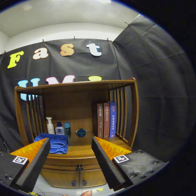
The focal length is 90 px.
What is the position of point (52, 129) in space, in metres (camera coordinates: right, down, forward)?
(-0.281, 0.235, 0.487)

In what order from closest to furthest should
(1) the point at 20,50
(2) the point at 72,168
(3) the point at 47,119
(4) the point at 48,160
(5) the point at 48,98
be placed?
(4) the point at 48,160 < (2) the point at 72,168 < (3) the point at 47,119 < (5) the point at 48,98 < (1) the point at 20,50

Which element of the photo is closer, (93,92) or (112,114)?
(112,114)

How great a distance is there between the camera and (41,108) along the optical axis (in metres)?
0.562

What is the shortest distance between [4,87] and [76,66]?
3.360 feet

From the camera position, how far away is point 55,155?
0.997 ft

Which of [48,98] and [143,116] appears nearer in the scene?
[48,98]

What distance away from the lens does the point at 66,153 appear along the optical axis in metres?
0.342

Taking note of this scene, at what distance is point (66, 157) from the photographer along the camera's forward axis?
309 mm

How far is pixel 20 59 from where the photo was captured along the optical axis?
2.596ft

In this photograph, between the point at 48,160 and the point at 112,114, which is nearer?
the point at 48,160

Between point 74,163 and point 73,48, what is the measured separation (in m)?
1.410

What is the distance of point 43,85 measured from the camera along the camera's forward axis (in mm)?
296

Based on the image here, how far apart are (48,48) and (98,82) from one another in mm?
1176

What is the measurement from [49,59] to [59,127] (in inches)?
39.05

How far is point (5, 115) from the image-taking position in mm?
642

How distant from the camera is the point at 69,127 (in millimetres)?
511

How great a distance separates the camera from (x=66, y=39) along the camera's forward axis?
3.472ft

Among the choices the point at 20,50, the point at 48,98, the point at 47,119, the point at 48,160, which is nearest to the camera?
the point at 48,160

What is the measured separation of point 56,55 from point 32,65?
361 millimetres

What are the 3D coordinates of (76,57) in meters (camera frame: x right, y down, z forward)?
(-0.246, -0.622, 1.047)

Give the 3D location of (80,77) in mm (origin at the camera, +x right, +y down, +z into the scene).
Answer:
(-192, -278, 1023)

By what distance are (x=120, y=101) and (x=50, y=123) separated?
466 mm
